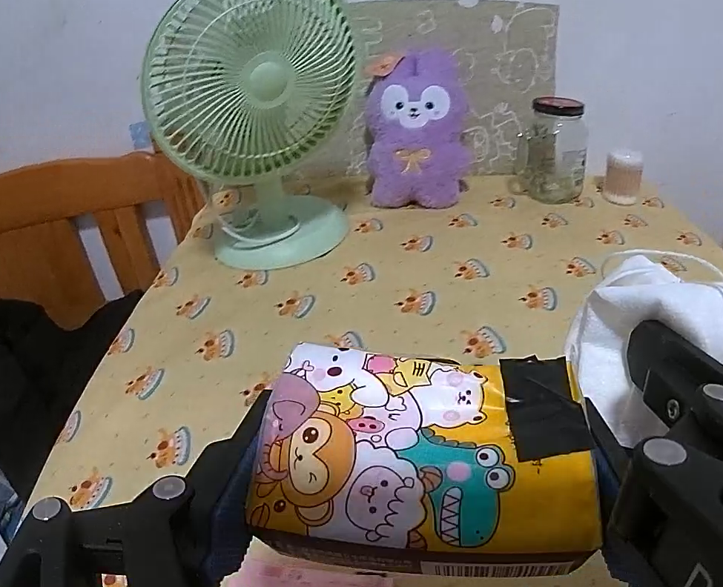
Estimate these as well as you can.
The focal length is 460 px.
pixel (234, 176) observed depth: 0.425 metres
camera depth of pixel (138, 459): 0.299 metres
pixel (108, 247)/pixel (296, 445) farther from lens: pixel (108, 247)
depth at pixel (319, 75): 0.397 metres
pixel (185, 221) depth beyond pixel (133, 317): 0.256 metres
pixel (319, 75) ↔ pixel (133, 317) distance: 0.315 metres
